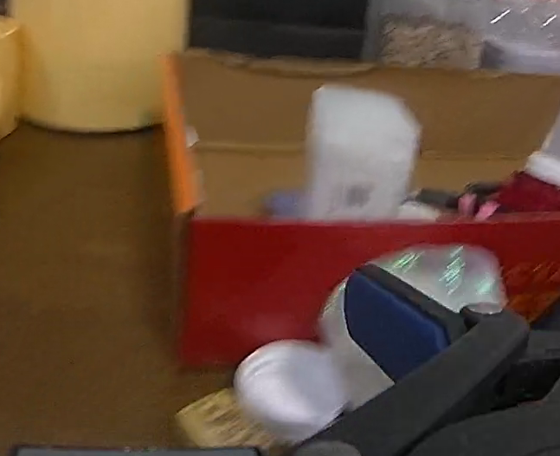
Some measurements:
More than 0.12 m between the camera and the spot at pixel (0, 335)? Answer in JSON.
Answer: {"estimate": true}
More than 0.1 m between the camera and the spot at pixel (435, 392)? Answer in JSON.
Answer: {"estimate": false}
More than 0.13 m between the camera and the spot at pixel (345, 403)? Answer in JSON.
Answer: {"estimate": true}
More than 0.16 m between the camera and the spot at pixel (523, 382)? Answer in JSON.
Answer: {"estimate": false}
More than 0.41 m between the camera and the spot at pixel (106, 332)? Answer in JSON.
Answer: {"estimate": false}
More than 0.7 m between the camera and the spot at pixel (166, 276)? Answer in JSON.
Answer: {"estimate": false}
